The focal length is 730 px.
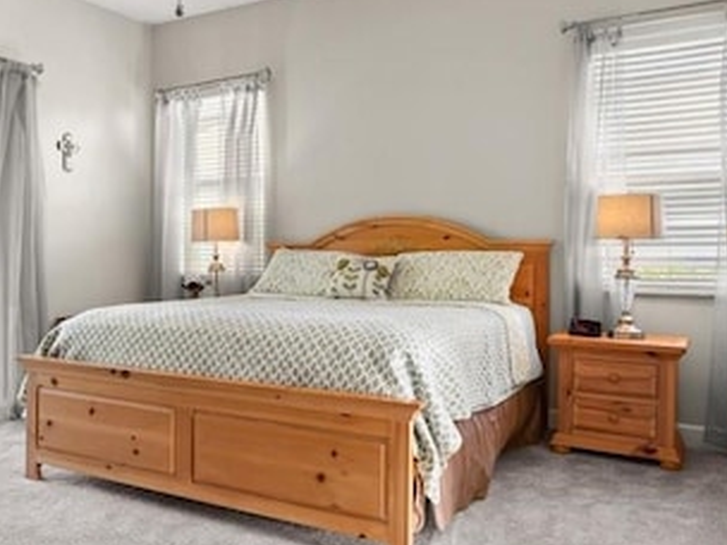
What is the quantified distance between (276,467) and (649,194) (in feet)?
7.67

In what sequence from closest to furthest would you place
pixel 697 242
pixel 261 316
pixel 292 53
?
pixel 261 316
pixel 697 242
pixel 292 53

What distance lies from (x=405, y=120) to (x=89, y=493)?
293cm

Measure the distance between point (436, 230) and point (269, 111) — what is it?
1600 millimetres

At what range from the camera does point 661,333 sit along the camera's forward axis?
4075 millimetres

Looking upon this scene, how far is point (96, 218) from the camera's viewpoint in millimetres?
5286

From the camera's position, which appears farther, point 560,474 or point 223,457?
point 560,474

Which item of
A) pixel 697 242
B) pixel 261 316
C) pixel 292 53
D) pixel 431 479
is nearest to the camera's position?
pixel 431 479

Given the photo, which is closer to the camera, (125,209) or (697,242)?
(697,242)

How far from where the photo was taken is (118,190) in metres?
5.46

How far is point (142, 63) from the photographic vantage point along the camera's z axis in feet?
18.5

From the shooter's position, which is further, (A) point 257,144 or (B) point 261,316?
(A) point 257,144

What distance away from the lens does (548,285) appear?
4316 millimetres

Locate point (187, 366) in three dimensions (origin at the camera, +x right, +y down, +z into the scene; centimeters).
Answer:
(-73, 38, 296)

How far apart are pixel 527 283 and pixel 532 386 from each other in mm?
593

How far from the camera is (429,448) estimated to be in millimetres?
2552

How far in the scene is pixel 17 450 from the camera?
12.6ft

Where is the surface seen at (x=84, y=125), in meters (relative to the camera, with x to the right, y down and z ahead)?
(-2.04, -1.08, 5.15)

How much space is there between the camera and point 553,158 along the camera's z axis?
431 cm

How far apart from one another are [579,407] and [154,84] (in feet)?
13.3

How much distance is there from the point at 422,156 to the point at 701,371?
2027 millimetres

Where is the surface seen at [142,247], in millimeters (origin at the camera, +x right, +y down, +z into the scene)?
(-1780, -206, 5709)

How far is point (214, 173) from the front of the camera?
17.9ft
